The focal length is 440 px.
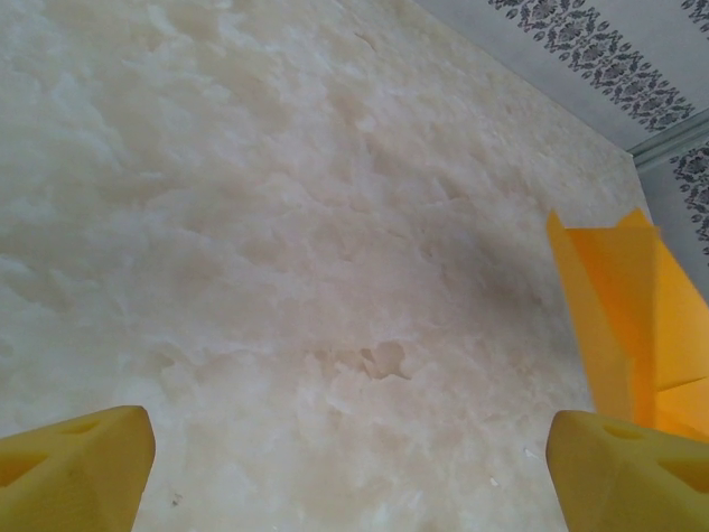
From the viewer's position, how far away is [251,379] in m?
0.248

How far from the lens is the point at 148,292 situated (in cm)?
23.1

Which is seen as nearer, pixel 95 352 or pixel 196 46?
pixel 95 352

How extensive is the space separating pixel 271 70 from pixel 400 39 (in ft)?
0.627

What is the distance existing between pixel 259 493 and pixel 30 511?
0.190 metres

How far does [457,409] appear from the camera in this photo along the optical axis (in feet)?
1.094

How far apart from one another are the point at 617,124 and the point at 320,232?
0.693m

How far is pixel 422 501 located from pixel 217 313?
0.181m

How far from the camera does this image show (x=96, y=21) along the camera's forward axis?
0.268 metres

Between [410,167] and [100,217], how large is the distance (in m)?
0.260

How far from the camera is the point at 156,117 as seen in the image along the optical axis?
0.269 meters

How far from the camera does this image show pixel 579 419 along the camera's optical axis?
8.5 centimetres

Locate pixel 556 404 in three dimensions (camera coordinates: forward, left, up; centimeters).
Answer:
(40.7, -18.7, -12.9)

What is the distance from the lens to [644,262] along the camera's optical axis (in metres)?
0.218

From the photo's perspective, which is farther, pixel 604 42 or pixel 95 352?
pixel 604 42

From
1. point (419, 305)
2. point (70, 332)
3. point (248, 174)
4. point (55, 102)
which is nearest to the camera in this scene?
point (70, 332)

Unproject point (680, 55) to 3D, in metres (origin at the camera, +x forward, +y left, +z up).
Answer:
(0.642, -0.471, 0.304)

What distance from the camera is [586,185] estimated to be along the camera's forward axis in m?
0.626

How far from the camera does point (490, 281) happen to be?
1.354ft

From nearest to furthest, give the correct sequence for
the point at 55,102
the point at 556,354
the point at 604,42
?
the point at 55,102 < the point at 556,354 < the point at 604,42

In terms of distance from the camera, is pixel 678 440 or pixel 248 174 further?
pixel 248 174

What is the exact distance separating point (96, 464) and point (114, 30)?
0.290m

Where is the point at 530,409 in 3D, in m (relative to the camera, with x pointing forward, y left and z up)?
(0.384, -0.153, -0.125)
